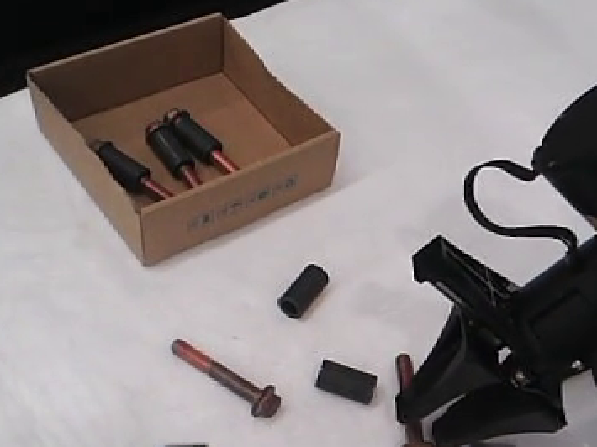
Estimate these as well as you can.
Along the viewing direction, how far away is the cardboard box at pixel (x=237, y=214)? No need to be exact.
approximately 55 centimetres

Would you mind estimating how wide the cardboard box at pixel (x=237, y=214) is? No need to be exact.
approximately 16 centimetres

